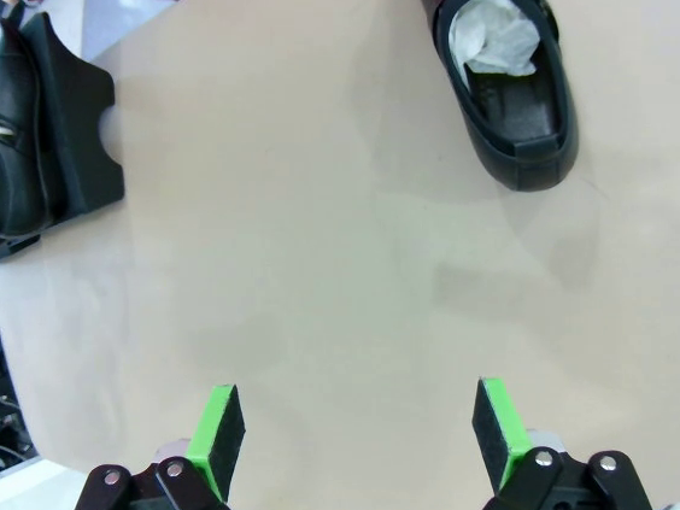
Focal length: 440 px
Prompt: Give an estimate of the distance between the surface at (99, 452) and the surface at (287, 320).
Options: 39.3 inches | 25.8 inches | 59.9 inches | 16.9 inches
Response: 16.9 inches

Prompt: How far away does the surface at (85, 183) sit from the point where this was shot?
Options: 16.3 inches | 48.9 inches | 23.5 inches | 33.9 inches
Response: 16.3 inches

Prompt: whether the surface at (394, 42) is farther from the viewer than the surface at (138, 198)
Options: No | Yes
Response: No

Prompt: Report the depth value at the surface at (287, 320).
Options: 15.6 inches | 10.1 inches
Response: 15.6 inches

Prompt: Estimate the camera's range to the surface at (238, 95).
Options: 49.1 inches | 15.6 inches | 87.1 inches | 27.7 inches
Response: 15.6 inches

